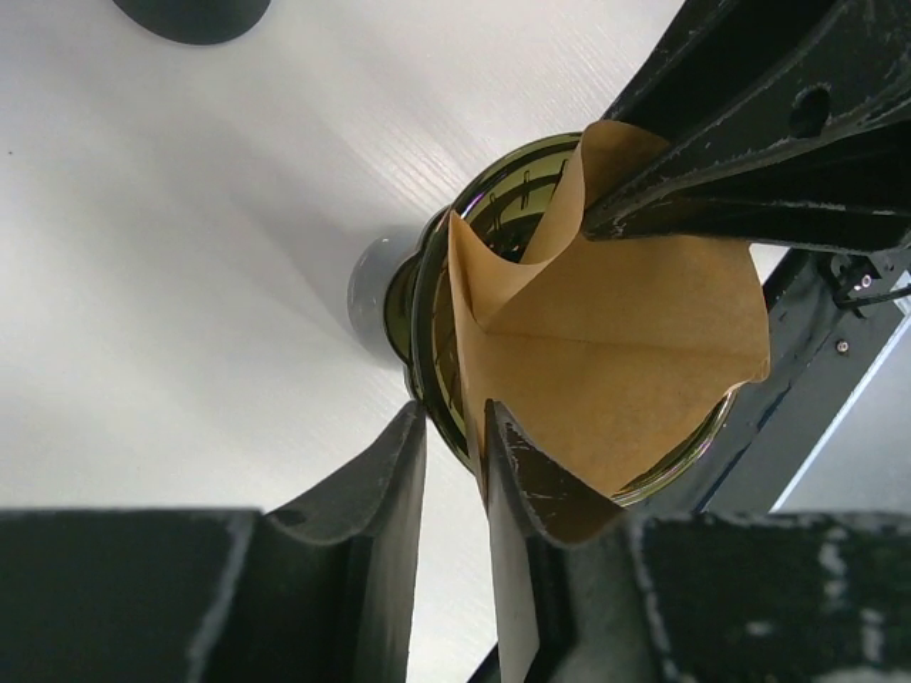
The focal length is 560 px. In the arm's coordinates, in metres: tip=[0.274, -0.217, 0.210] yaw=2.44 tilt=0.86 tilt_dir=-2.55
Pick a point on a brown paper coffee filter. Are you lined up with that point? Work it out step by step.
Brown paper coffee filter: at (608, 345)
Where the gripper would land, going straight down: (447, 406)
Error right in the image: about 0.050 m
Error up in the image: about 0.016 m
Image right, in the arm's axes = (cos(yaw), sin(yaw)) = (cos(2.44), sin(2.44)) = (-0.764, 0.645)
Image up, in the arm's axes = (-sin(yaw), cos(yaw)) = (-0.645, -0.764)
Move = error right * image right + error up * image up = 0.050 * (-0.764, 0.645) + 0.016 * (-0.645, -0.764) = (-0.049, 0.020) m
Target = tip + move = (0.274, -0.217) + (-0.049, 0.020) = (0.225, -0.197) m
Length of the move = sqrt((-0.049)^2 + 0.020^2) = 0.053 m
Lined up (within 0.02 m)? 0.053 >= 0.02, so no
